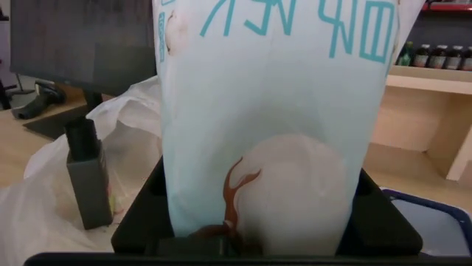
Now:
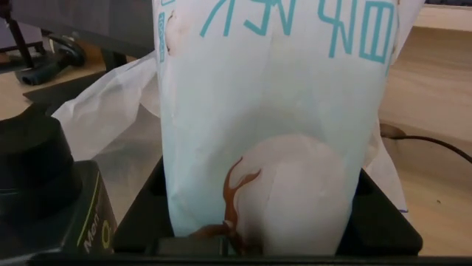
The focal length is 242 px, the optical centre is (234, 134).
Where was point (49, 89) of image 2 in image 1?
[42, 121]
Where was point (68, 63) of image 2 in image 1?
[52, 101]
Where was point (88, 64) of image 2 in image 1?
[68, 101]
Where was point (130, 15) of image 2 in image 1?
[107, 71]
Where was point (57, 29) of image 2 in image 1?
[52, 78]
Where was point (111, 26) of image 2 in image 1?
[95, 77]
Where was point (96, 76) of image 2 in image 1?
[76, 109]
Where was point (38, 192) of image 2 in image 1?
[89, 142]
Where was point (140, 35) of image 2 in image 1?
[114, 82]
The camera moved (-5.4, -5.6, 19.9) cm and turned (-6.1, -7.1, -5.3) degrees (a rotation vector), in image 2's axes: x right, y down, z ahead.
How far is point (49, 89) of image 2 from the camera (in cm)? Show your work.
Match in image 1: (42, 121)
Lens distortion: small
Without the rotation = (42, 121) rotated by (6.1, 7.1, 5.3) degrees = (87, 82)
Parallax in x = 87 - 49 = 38 px
Pixels from centre = 87 - 234 = -147 px
Depth = (focal length * move right - pixels from centre * move ahead) / parallax = (242 * (-5.4) - (-147) * 19.9) / 38 = (-1306.8 - (-2925.3)) / 38 = 1618.5 / 38 = 42.6 cm
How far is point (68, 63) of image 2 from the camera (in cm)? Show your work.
Match in image 1: (52, 101)
Lens distortion: small
Without the rotation = (52, 101) rotated by (6.1, 7.1, 5.3) degrees = (96, 63)
Parallax in x = 96 - 68 = 28 px
Pixels from centre = 96 - 234 = -138 px
Depth = (focal length * move right - pixels from centre * move ahead) / parallax = (242 * (-5.4) - (-138) * 19.9) / 28 = (-1306.8 - (-2746.2)) / 28 = 1439.4 / 28 = 51.4 cm
